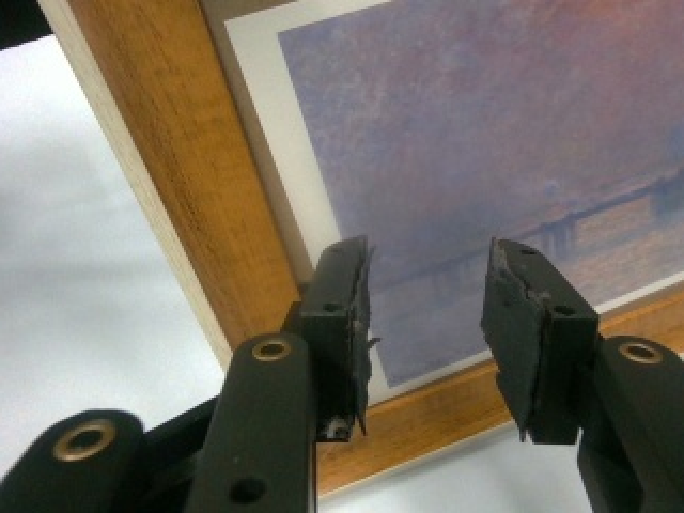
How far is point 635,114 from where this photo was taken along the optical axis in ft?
0.41

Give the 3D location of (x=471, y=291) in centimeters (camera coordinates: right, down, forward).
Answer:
(4.3, 1.2, 14.9)

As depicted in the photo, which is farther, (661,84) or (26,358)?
(26,358)

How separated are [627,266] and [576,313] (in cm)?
11.2

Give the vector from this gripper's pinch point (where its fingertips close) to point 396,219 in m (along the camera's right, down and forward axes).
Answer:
(-0.004, -0.016, 0.007)

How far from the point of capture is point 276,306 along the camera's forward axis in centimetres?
11.1

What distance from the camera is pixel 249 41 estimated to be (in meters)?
0.08

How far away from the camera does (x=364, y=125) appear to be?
0.317 ft

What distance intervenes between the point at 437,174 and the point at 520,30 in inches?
1.42

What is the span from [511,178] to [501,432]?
113 mm

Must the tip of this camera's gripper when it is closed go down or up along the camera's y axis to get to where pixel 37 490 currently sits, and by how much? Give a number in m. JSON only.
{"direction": "down", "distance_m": 0.018}

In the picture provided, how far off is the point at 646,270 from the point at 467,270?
78mm

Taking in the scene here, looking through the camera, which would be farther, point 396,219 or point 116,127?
point 396,219

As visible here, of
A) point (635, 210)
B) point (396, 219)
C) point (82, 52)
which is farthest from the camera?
point (635, 210)

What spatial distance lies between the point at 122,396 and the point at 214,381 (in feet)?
0.14

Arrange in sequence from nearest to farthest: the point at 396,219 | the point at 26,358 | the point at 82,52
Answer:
1. the point at 82,52
2. the point at 396,219
3. the point at 26,358

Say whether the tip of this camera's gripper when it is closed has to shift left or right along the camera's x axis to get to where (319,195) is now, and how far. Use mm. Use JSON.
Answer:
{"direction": "left", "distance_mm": 23}

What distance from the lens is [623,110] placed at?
122mm

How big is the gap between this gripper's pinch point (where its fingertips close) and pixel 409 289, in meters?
0.03

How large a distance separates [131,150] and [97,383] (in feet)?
0.58

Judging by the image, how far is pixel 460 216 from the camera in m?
0.13

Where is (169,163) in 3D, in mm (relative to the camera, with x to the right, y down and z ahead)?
(-31, -17, 87)

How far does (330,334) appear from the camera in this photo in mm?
76

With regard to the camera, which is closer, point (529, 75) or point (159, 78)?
point (159, 78)

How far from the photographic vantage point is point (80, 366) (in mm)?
230

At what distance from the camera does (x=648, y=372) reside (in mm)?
61

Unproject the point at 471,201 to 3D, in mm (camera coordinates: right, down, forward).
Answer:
(36, -15, 124)
